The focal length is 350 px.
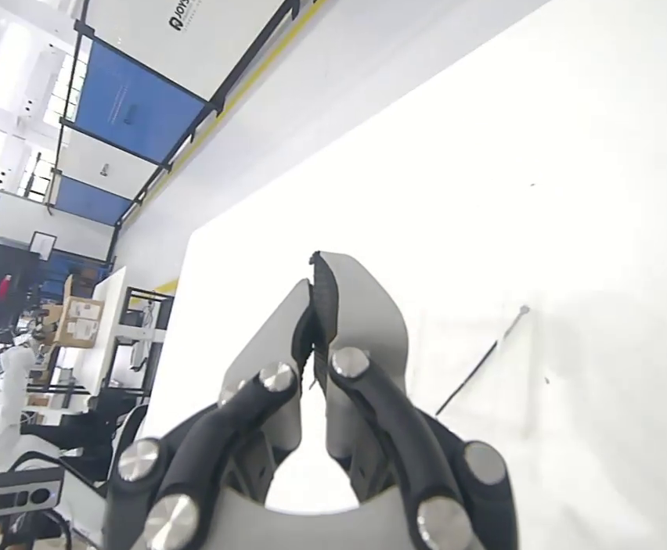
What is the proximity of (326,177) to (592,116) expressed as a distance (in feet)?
1.009

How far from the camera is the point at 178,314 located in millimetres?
810

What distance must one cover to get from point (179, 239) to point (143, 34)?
156.8 cm

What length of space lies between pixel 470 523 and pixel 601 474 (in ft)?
0.611

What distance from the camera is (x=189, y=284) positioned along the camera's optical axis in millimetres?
804

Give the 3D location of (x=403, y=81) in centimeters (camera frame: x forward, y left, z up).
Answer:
(149.0, -30.3, 83.2)

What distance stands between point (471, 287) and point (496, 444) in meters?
0.114

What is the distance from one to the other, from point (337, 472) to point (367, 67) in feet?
5.995

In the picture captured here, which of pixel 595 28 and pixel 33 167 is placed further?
pixel 33 167

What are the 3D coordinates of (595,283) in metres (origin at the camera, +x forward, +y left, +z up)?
(0.211, -0.162, -0.005)

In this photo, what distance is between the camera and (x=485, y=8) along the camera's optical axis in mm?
1254

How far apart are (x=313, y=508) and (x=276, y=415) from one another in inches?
13.17

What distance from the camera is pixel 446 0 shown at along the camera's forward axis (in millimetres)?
1406

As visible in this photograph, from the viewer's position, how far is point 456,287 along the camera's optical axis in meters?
0.285

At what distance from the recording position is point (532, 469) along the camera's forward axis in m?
0.210

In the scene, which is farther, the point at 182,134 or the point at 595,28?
the point at 182,134

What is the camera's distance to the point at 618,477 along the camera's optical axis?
0.589 ft

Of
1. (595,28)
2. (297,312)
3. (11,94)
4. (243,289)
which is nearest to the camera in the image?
(297,312)

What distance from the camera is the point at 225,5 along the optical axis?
2.333 m

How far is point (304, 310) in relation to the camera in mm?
111

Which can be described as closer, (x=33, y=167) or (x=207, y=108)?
(x=207, y=108)

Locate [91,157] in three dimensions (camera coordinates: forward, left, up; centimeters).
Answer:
(377.1, 258.2, 125.3)

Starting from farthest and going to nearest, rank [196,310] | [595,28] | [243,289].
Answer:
[196,310]
[243,289]
[595,28]
